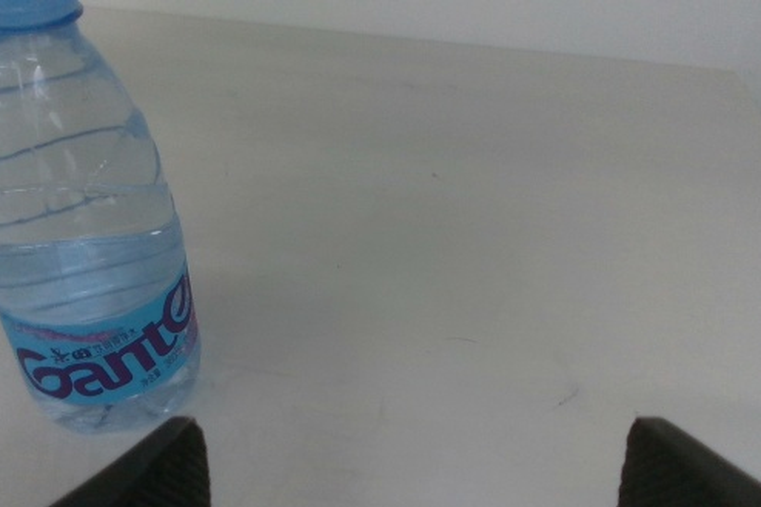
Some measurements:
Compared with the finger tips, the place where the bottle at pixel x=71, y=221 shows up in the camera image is higher.
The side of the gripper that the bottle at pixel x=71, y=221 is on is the left.
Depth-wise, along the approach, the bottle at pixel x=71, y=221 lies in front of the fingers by 9.8 cm.
